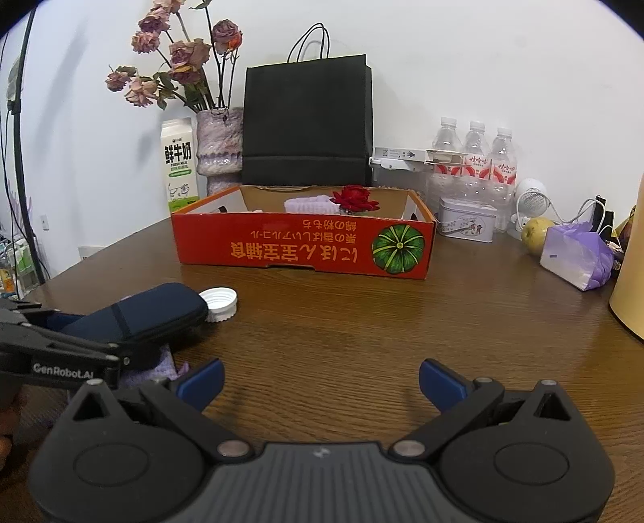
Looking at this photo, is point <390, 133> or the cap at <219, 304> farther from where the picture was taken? That would be point <390, 133>.
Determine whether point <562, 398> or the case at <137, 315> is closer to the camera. Point <562, 398> sits closer.
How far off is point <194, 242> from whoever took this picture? Estimated at 35.4 centimetres.
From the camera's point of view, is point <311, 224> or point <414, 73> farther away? Point <414, 73> lies farther out.
